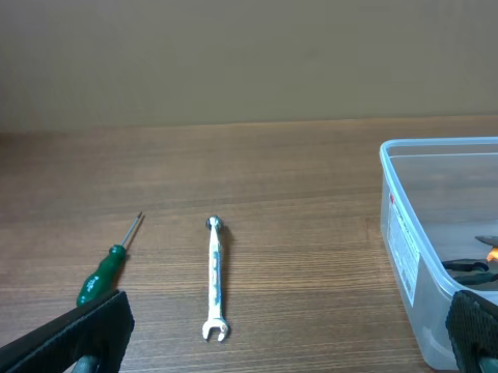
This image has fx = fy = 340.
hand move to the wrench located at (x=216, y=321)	6.1 centimeters left, then 14.4 centimeters down, then 12.4 centimeters forward.
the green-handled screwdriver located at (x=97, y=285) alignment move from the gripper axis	17.2 centimeters left, then 13.5 centimeters down.
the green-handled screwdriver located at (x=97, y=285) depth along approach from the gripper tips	15.5 centimeters.
